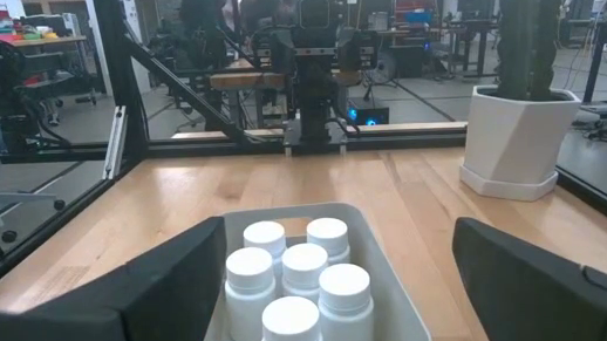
Which is closest to the camera between the surface at x=60, y=69 and the surface at x=579, y=49?
surface at x=60, y=69
depth from camera for the surface at x=53, y=8
Measure in inches. Digits only.
170
what depth is the surface at x=328, y=104 at
Measure in inches. Digits only.
29
What's the distance from my viewpoint to the surface at x=200, y=275? Measure in inches. Digits only.
3
Judging from the image, how far is the surface at x=73, y=272 from the surface at x=200, y=275? Measure in inches. Digits only.
16
How far away from the viewer does the surface at x=73, y=272 sit? Measure in inches. Digits only.
16
what is distance of the surface at x=318, y=22 to the camera
Measure in inches. Digits only.
22
